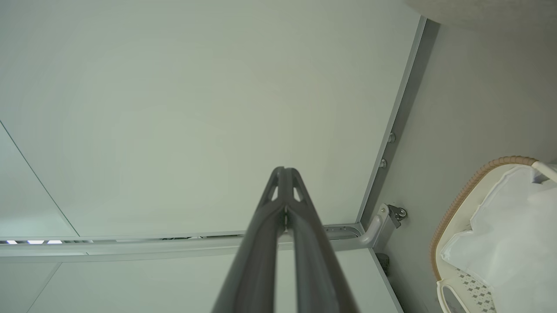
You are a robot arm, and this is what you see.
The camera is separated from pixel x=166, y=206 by 80.5 centimetres.
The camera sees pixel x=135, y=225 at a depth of 84.6 centimetres.
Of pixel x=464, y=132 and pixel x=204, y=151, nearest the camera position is pixel x=464, y=132.
